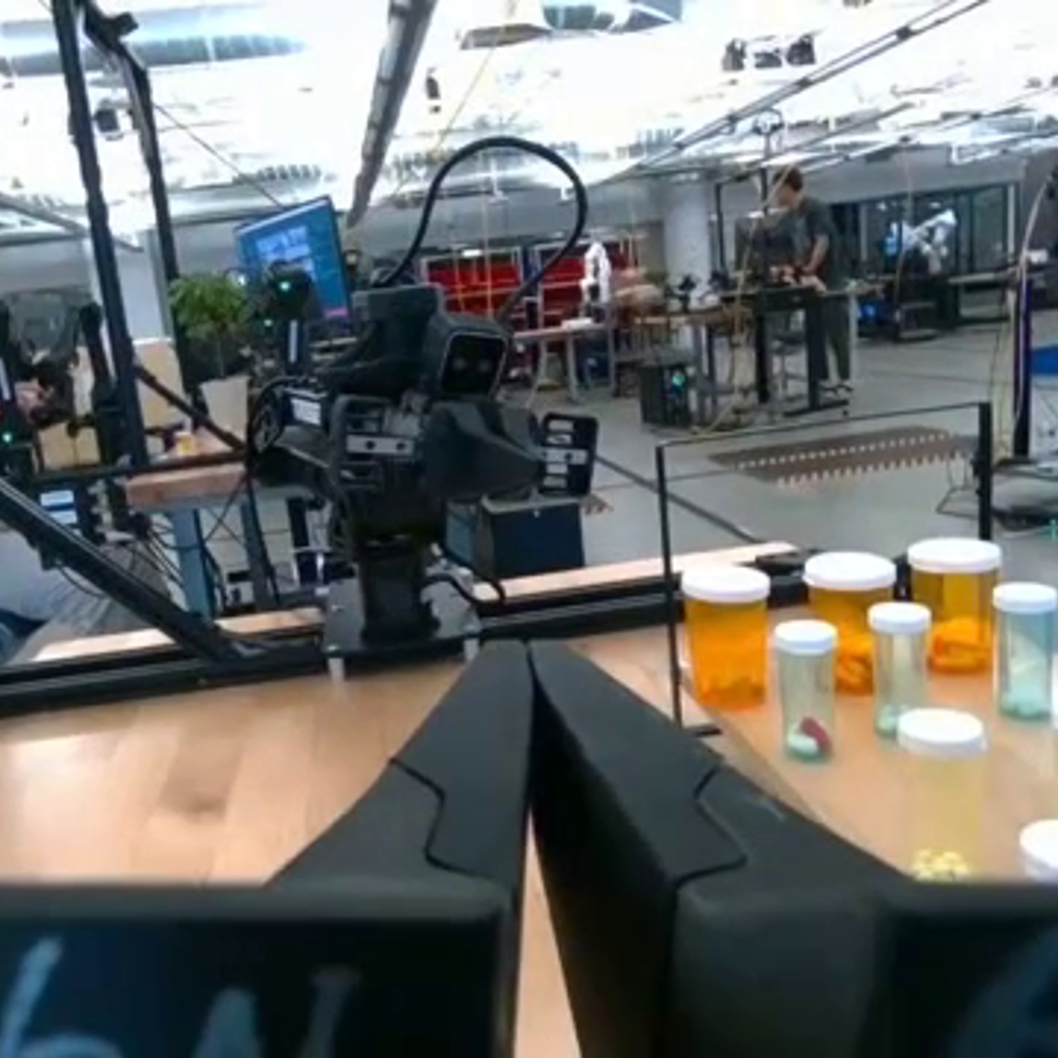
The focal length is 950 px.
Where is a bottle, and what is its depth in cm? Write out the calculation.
Location: (1021, 601)
Edge pixels: (1025, 583), (1025, 718)
Size in the image = 718 - 583 = 135 px
True size ≈ 6.6 cm
Depth = focal length × true size / size in the image = 950 × 6.6 / 135 = 46.4 cm
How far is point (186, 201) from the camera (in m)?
4.275
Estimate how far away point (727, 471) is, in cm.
416.7
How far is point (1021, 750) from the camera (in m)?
0.425
